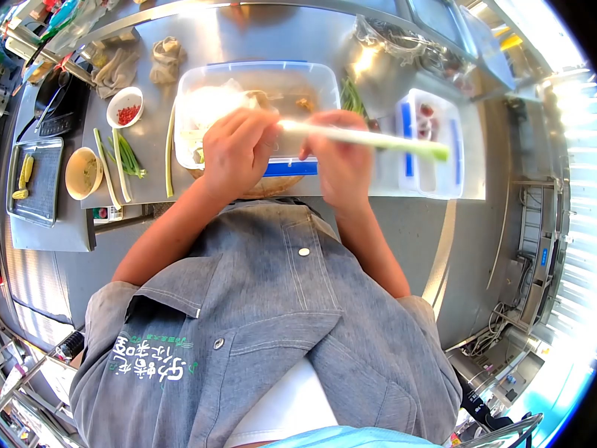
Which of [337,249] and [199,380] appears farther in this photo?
[337,249]

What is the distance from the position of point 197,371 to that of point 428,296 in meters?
2.08

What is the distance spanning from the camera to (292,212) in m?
0.34

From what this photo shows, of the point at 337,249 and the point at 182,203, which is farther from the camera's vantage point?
the point at 337,249

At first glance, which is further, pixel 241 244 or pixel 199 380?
pixel 241 244

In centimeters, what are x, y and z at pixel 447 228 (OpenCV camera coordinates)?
(133.5, 4.1, 173.9)

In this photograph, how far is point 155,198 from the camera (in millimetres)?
630

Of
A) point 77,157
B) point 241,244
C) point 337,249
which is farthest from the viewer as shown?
point 77,157

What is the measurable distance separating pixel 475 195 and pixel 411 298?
0.84m

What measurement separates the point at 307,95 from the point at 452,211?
5.925 feet

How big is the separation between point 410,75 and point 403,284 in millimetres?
877

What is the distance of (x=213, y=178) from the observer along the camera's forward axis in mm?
267

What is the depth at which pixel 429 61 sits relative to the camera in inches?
25.86

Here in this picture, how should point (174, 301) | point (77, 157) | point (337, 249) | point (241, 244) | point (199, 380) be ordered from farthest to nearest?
point (77, 157), point (337, 249), point (241, 244), point (174, 301), point (199, 380)

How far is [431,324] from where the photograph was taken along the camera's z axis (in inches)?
12.41

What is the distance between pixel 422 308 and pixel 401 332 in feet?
0.43

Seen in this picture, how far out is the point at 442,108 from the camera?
25.89 inches

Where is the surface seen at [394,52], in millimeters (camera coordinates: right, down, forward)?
(369, -618, 608)

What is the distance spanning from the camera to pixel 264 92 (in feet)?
1.75

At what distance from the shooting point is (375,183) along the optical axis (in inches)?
33.76

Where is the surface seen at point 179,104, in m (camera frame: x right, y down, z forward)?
(-0.264, -0.274, 0.419)

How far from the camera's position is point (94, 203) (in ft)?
1.88

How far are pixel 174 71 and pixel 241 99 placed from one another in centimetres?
37.1
